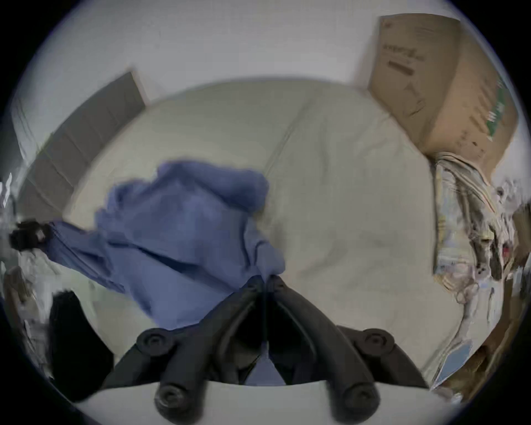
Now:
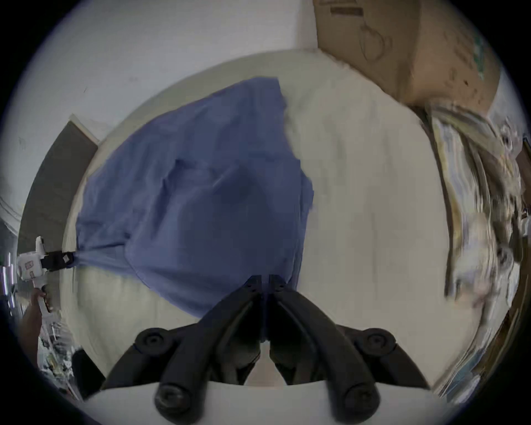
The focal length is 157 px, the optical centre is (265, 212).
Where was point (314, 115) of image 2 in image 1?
[364, 149]
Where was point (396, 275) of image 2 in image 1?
[402, 240]
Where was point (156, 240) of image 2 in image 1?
[262, 182]
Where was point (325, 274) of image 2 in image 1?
[367, 226]
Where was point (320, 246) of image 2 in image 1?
[365, 212]
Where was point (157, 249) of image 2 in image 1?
[262, 187]
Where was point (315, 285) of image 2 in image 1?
[363, 230]
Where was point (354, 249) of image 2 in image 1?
[381, 219]
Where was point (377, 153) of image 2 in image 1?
[396, 180]
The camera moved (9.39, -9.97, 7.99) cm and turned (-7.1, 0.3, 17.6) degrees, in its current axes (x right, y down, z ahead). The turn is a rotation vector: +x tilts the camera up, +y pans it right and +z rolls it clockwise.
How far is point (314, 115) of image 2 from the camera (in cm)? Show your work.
Same point in image 1: (364, 149)
Lens distortion: too large to triangulate
Depth by eye ≈ 18.5 cm
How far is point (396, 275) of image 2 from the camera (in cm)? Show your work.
Same point in image 1: (402, 240)
Lens distortion: too large to triangulate
Depth by eye ≈ 9.9 cm
